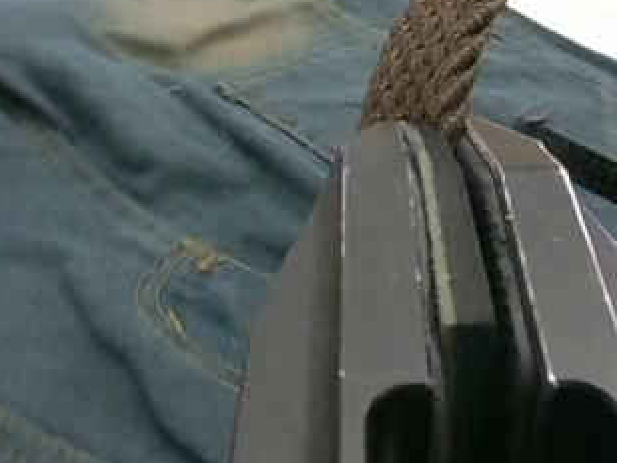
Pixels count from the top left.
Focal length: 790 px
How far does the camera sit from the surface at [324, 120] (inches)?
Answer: 13.8 inches, roughly.
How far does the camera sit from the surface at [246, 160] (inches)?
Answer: 12.7 inches, roughly.
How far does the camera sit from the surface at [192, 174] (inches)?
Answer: 12.3 inches, roughly.
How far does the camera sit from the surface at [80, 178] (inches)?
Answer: 12.4 inches, roughly.
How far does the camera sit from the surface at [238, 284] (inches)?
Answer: 10.5 inches, roughly.
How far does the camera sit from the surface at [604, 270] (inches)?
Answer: 2.5 inches, roughly.
